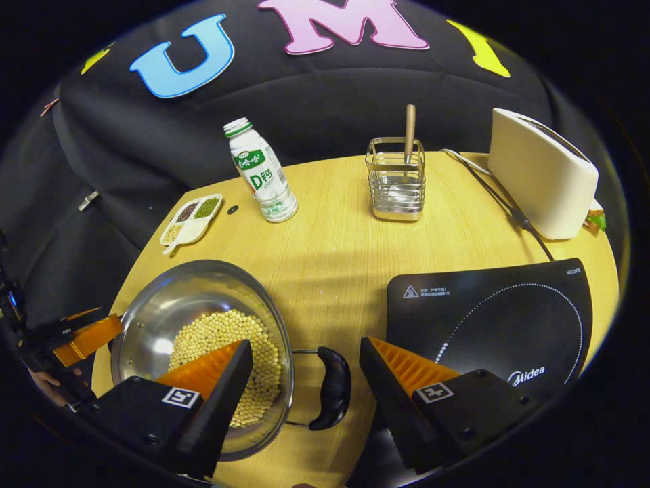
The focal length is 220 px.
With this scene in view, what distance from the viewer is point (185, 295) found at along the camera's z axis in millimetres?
242

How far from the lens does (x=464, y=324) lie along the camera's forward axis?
145mm

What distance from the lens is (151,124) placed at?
0.381 meters

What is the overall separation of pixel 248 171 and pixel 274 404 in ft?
1.105

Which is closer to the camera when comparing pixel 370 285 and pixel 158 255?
pixel 370 285

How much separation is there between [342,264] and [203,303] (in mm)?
197

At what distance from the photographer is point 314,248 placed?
0.311 m

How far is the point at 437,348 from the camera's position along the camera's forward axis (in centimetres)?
14.0

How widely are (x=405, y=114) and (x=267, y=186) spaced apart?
45.8 centimetres

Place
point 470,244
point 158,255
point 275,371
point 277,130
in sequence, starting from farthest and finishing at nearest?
point 277,130, point 158,255, point 470,244, point 275,371

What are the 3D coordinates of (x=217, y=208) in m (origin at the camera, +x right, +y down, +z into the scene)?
(-0.235, -0.091, 0.428)

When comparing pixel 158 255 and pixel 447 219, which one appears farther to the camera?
pixel 158 255

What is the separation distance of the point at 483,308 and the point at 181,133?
76.9cm

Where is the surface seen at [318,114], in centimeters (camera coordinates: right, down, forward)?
(-0.7, -39.1, 48.0)

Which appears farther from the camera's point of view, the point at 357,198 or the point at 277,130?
the point at 277,130

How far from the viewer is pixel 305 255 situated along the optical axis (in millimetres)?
306

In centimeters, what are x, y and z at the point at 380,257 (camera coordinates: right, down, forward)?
(7.3, 1.9, 27.5)

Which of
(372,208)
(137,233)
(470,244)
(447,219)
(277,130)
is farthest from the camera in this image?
(137,233)

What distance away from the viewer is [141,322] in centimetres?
20.3

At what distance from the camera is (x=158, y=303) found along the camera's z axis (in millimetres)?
226

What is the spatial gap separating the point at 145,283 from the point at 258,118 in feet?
1.818

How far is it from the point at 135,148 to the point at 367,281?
2.448 feet

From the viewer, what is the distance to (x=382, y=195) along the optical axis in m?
0.286
